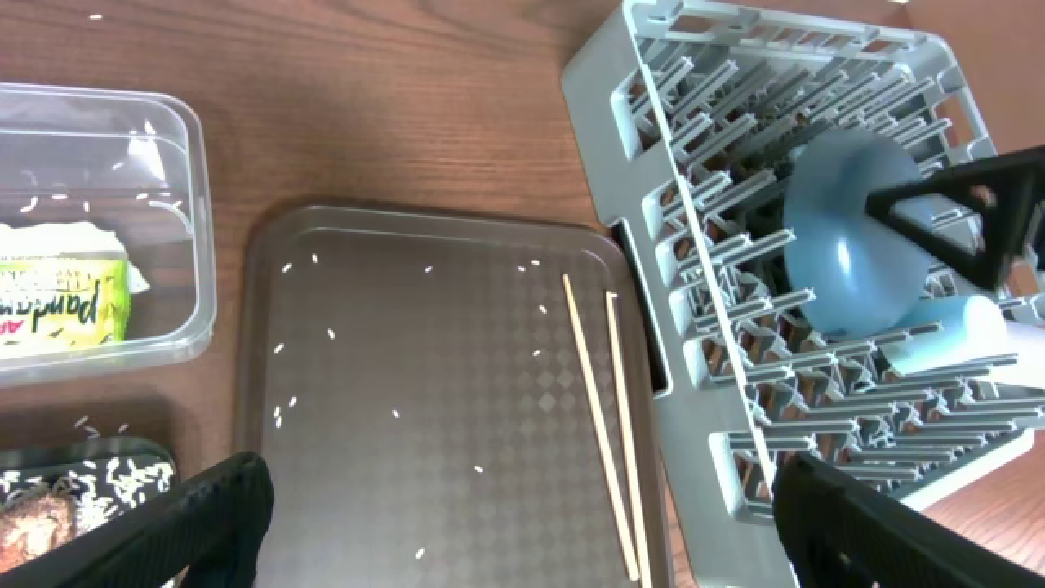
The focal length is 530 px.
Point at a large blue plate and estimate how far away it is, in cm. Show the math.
Location: (849, 245)
Edges: (836, 129), (871, 334)
Size in pixels = √((871 − 836)² + (334 − 129)²) = 208 px
Real size ≈ 18.3 cm
Depth = focal length × real size / size in pixels = 530 × 18.3 / 208 = 46.6 cm
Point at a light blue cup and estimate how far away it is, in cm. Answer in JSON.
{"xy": [967, 334], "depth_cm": 48.2}
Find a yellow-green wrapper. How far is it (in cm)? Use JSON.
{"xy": [57, 302], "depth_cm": 27.6}
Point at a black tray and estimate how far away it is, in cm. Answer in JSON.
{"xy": [90, 449], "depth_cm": 29.1}
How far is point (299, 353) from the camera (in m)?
0.347
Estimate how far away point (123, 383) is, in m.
0.307
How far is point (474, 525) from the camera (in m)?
0.362
